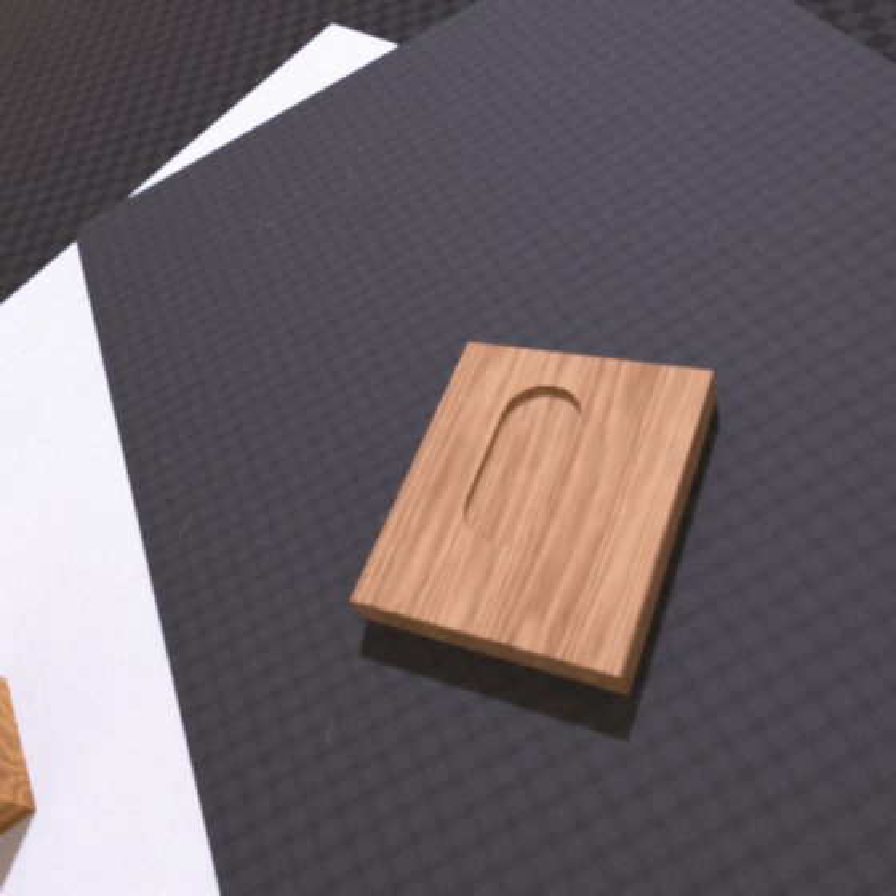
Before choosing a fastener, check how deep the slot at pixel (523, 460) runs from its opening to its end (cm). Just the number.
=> 0.3
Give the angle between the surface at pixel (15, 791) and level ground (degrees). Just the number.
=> 90
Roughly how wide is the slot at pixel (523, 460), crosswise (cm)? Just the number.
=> 2.9
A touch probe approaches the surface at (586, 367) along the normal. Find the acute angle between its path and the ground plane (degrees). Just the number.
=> 90
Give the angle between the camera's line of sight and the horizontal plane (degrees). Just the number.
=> 52
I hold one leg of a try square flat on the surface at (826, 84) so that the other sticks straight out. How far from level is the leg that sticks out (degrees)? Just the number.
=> 90
